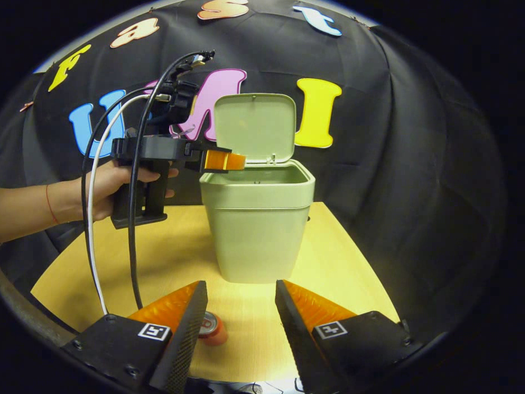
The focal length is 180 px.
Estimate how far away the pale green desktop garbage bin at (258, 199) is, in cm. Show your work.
True span ≈ 19.0 cm
Edges: (200, 188), (314, 188)
Span in the image = 314 - 200 = 114 px
Depth = focal length · true span / span in the image = 180 · 19.0 / 114 = 30.0 cm
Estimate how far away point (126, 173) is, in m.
0.153
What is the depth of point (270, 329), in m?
0.280
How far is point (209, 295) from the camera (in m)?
0.376
